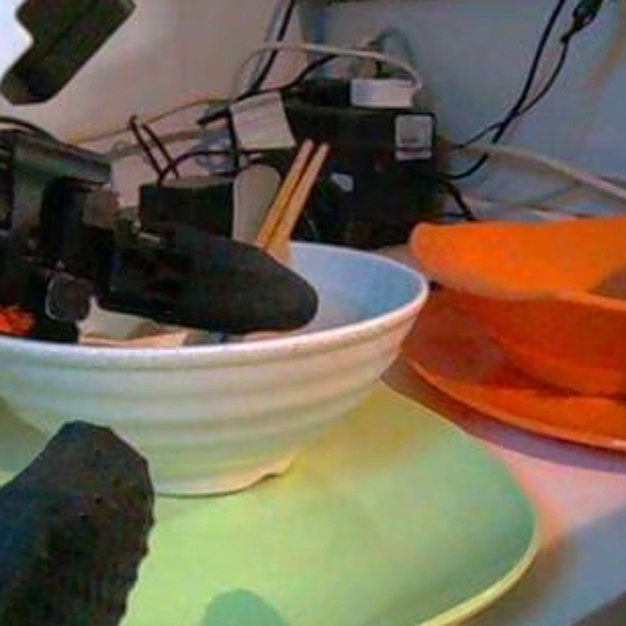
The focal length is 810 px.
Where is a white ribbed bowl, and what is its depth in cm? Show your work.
Location: (219, 418)
Endpoints: (33, 425), (406, 331)
Size in the image = √((406 - 33)² + (425 - 331)²) = 385 px
Actual size ≈ 11.3 cm
Depth = focal length · actual size / size in the image = 810 · 11.3 / 385 = 23.8 cm
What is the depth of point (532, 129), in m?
0.616
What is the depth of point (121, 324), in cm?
27.7
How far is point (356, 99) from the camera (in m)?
0.648
